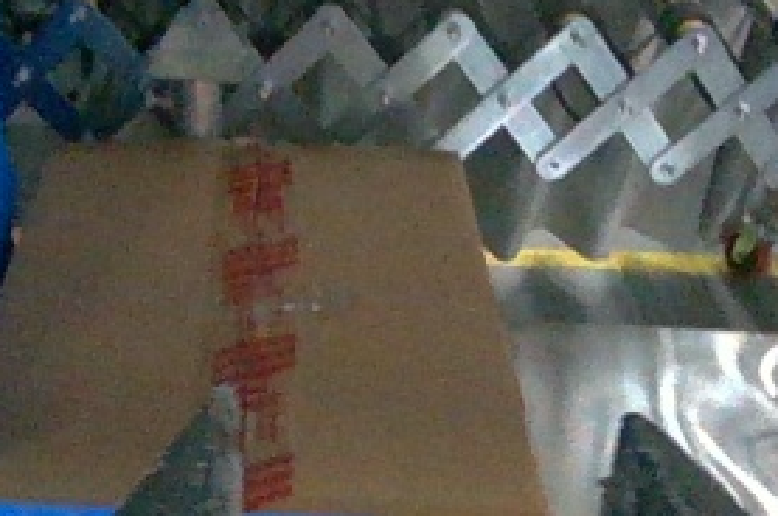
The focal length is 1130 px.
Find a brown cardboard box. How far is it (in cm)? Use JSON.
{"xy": [304, 276], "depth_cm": 88.4}
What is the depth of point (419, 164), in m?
1.024
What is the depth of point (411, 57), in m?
1.049
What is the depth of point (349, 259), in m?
0.905
